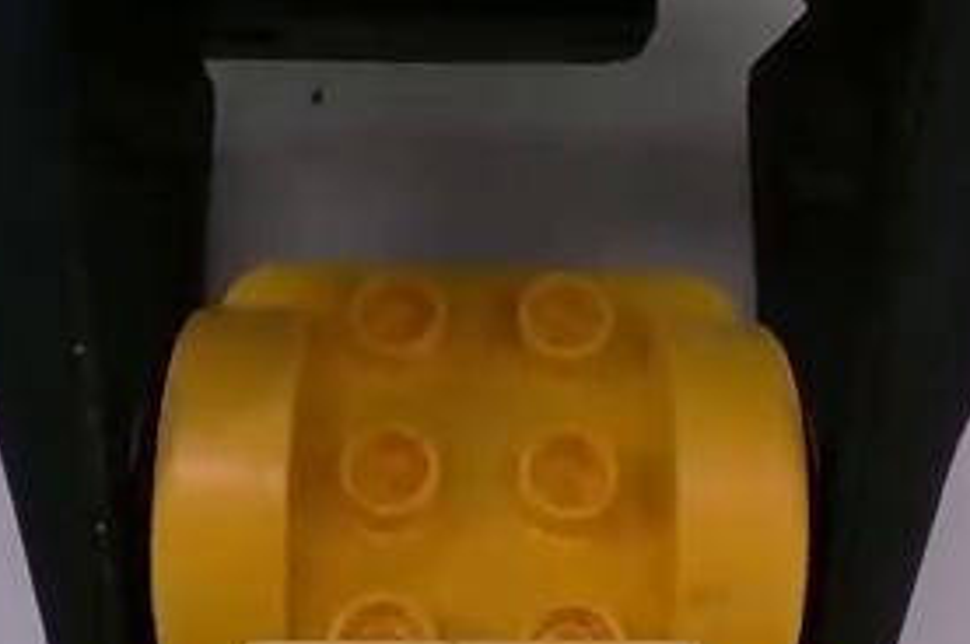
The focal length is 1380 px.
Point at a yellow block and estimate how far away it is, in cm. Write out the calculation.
Location: (400, 456)
Edge pixels: (159, 470), (803, 486)
Apparent span = √((803 − 159)² + (486 − 470)²) = 644 px
Physical span ≈ 5.2 cm
Depth = focal length × physical span / apparent span = 1380 × 5.2 / 644 = 11.1 cm
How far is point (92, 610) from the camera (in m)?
0.115
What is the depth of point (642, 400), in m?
0.123
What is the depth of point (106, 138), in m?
0.108
